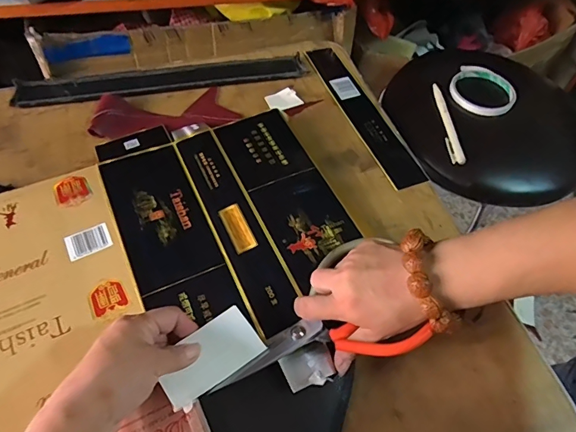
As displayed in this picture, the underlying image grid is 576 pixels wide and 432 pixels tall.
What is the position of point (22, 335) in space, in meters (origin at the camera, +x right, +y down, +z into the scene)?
(-0.236, 0.106, 0.381)

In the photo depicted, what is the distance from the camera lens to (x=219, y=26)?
613 mm

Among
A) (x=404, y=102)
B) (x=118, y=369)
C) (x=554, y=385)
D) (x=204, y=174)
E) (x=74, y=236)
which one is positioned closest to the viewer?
(x=118, y=369)

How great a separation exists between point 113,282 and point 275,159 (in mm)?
214

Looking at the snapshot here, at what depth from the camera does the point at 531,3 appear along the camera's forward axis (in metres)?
0.85

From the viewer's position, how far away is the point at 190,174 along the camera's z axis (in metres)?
0.49

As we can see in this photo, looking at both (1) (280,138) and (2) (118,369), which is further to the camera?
(1) (280,138)

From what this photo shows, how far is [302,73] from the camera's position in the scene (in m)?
0.61

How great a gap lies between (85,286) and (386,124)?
0.41 metres

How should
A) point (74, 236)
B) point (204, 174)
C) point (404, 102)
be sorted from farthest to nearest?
point (404, 102), point (204, 174), point (74, 236)

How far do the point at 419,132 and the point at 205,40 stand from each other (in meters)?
0.33

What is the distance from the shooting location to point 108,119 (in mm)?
530

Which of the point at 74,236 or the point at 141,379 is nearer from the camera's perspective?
the point at 141,379

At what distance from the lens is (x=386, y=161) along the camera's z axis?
0.52m

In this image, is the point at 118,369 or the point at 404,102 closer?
the point at 118,369

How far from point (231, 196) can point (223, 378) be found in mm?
191

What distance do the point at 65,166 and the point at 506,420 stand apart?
518 millimetres

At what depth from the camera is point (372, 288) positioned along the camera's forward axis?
330 millimetres

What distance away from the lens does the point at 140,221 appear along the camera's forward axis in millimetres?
446

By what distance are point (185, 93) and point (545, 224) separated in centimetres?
46.2

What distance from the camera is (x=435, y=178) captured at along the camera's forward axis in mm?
552

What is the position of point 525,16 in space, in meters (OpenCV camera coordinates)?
(0.459, -0.386, 0.830)

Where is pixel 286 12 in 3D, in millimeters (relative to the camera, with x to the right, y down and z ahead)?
(-2, -299, 632)
